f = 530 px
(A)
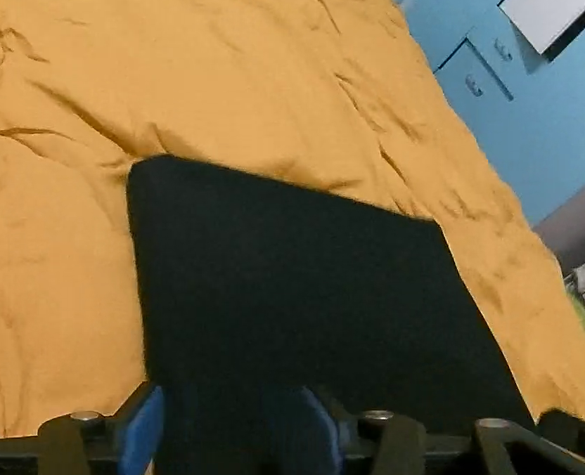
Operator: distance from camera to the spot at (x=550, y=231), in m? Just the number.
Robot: 1.325
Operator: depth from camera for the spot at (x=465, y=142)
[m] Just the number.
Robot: 0.654
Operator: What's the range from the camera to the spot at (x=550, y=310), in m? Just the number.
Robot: 0.485
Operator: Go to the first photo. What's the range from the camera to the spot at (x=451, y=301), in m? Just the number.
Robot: 0.340
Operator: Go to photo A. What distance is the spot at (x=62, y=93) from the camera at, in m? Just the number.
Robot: 0.276
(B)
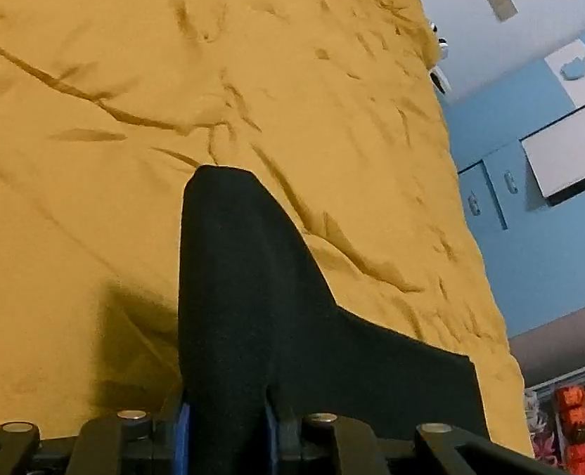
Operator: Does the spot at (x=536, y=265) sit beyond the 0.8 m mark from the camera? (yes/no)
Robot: Yes
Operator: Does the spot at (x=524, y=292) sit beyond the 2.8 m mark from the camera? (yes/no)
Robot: No
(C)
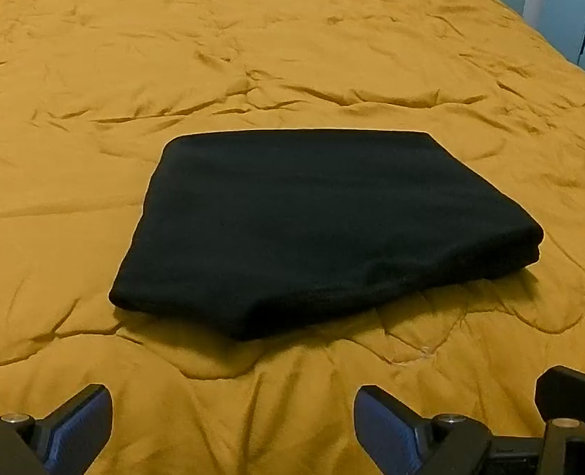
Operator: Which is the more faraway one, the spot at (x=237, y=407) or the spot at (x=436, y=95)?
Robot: spot at (x=436, y=95)
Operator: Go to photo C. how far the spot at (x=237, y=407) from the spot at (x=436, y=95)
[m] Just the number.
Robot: 0.476
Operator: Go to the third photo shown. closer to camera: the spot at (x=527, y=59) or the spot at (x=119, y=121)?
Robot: spot at (x=119, y=121)
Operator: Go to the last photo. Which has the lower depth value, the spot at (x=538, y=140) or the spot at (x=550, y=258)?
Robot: spot at (x=550, y=258)
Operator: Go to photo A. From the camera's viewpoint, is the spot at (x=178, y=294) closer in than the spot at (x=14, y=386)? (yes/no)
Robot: No
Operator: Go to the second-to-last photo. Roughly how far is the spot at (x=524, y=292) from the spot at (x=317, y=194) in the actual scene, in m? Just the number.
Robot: 1.252
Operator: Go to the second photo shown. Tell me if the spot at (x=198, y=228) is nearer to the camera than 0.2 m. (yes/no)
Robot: Yes
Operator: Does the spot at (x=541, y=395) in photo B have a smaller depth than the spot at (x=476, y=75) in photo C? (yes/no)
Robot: No
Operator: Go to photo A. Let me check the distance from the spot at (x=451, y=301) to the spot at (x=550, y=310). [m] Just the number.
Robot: 0.216
